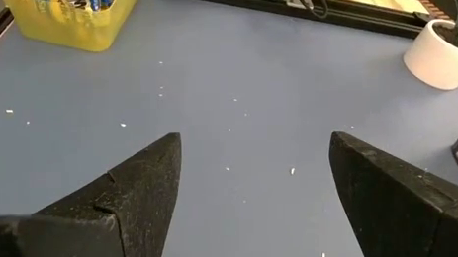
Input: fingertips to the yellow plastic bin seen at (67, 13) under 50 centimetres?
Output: yes
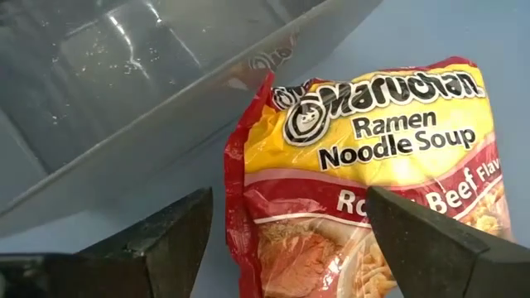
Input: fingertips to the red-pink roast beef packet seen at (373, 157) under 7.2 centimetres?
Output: yes
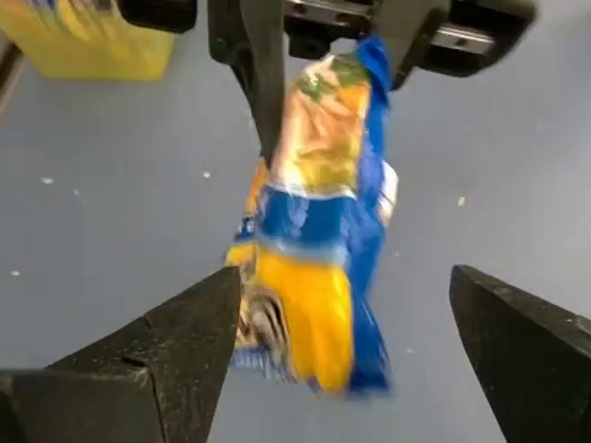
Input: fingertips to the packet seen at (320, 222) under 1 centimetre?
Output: no
